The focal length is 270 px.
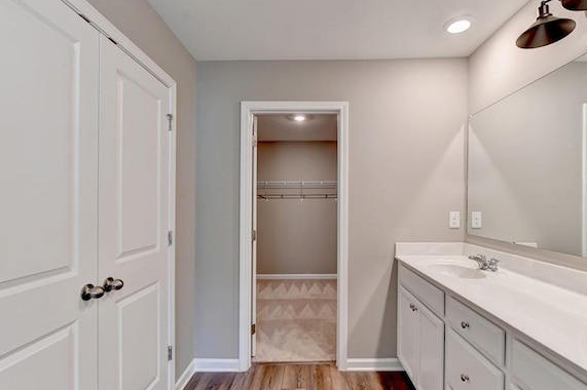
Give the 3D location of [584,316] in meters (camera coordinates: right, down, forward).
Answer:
(1.14, 0.48, 1.09)

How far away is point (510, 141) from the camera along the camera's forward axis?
1.77 m

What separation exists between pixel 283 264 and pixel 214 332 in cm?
259

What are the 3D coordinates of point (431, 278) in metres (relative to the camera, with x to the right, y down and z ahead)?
(0.78, 0.48, 1.57)

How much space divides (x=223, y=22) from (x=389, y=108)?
1.35m

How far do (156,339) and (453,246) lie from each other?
2195 mm

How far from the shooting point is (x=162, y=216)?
168 centimetres

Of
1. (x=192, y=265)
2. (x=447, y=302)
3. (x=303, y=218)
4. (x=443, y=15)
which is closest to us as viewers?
(x=447, y=302)

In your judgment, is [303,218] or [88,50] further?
[303,218]

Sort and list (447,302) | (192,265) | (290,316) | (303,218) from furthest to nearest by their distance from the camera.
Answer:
(303,218), (290,316), (192,265), (447,302)

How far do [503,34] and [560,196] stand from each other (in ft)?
3.60

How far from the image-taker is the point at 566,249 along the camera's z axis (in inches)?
54.8

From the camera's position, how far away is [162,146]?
168cm

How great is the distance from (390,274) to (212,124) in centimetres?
185

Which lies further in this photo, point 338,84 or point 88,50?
point 338,84

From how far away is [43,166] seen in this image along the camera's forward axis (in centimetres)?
92

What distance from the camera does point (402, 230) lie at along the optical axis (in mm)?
2190

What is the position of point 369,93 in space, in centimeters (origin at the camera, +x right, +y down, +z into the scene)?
(60, -80, 221)

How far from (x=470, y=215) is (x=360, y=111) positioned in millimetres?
1162

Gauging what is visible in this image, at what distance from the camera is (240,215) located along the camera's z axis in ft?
7.16

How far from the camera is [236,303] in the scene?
2.17 m

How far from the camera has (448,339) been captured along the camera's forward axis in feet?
4.69

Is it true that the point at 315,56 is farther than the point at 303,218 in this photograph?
No
